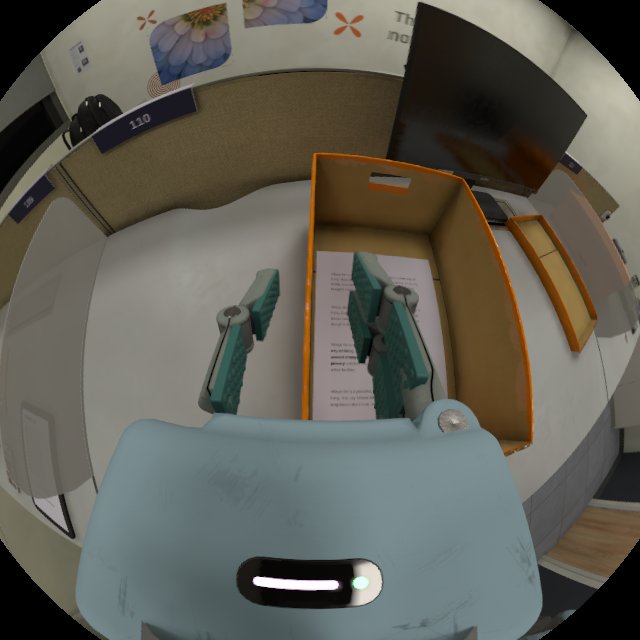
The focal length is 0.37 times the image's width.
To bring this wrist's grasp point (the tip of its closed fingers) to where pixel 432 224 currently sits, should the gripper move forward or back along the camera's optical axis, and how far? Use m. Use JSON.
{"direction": "forward", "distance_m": 0.261}

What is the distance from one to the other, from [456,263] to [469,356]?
0.495ft

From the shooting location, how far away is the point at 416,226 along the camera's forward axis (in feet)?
1.319

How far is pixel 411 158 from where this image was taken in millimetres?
347

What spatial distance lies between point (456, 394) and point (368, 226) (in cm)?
33.7

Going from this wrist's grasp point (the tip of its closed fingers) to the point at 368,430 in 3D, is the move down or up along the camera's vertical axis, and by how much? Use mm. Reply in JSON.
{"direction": "down", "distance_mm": 35}

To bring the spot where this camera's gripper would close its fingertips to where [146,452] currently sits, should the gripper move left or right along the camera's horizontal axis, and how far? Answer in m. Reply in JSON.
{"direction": "left", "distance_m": 0.028}

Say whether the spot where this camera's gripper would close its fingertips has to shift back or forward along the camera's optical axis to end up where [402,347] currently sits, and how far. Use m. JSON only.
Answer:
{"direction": "back", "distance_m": 0.062}

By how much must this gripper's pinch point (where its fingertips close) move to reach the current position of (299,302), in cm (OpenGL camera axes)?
(-2.9, 1.4, -23.2)

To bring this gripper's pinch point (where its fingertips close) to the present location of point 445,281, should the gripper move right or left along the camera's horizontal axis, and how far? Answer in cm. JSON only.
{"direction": "right", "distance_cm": 22.5}

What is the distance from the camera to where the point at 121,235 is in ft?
1.340

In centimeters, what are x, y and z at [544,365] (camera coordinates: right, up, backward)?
(49.6, -10.0, -33.9)

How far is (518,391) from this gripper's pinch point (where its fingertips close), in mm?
252

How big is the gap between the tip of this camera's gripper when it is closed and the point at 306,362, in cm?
6.3

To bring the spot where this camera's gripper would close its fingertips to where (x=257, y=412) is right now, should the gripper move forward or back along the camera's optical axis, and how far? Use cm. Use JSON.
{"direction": "forward", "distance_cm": 17.4}

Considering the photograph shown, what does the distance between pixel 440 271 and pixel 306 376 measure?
341mm

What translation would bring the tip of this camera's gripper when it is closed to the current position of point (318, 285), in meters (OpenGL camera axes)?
(0.001, 0.042, -0.240)

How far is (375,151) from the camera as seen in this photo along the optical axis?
1.413 feet

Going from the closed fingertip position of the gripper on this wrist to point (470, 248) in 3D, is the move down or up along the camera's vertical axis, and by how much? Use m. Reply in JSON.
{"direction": "up", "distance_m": 0.094}

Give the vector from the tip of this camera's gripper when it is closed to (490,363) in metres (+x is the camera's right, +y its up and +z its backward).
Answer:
(0.226, -0.070, -0.115)
